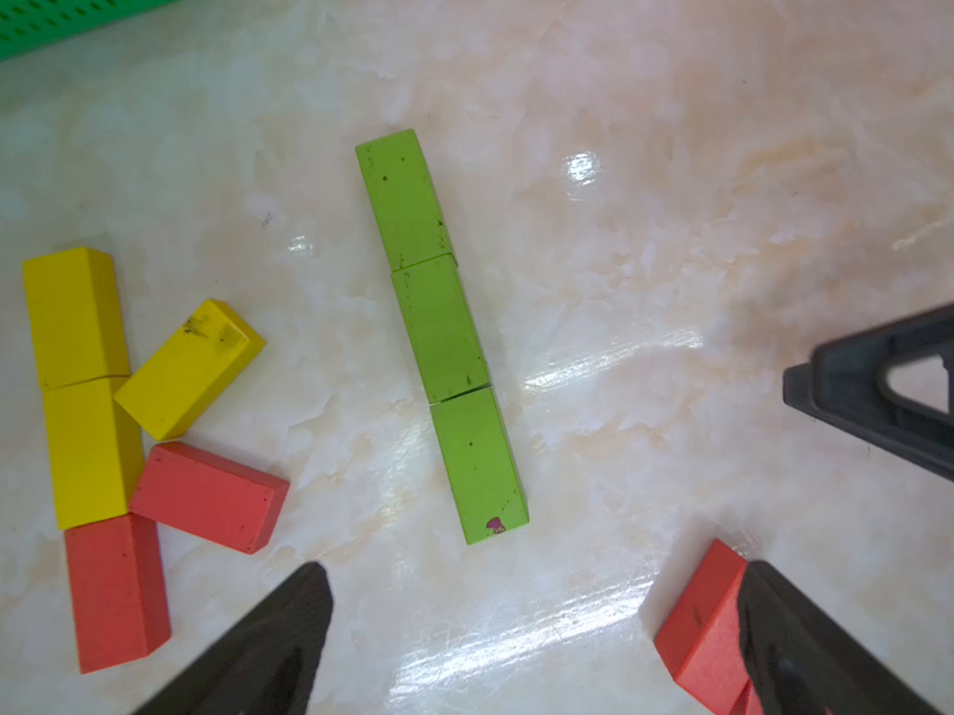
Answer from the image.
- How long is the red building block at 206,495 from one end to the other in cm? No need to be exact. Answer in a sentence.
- Lengthwise, the red building block at 206,495 comes in at around 6cm.
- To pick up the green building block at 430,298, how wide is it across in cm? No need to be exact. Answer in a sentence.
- Width-wise, the green building block at 430,298 comes in at 3cm.
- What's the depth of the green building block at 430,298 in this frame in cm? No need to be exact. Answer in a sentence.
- The green building block at 430,298 appears at a camera distance of 20cm.
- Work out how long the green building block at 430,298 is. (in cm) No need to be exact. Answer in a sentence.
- The overall length of the green building block at 430,298 works out to 6cm.
